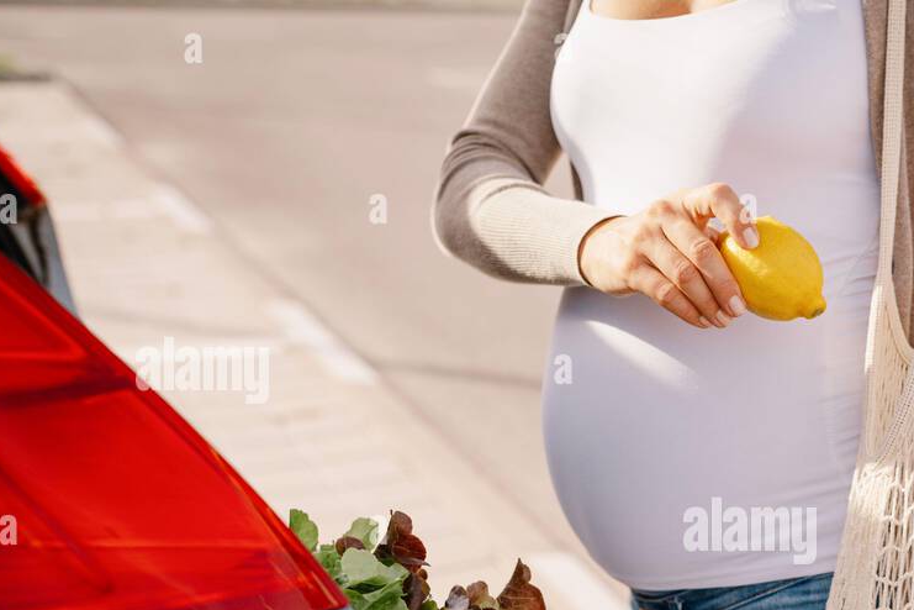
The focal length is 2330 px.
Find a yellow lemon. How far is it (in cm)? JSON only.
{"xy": [777, 273], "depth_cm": 146.0}
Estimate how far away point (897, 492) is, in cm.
154.3
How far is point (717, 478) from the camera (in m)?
1.604
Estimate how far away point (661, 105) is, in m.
1.576
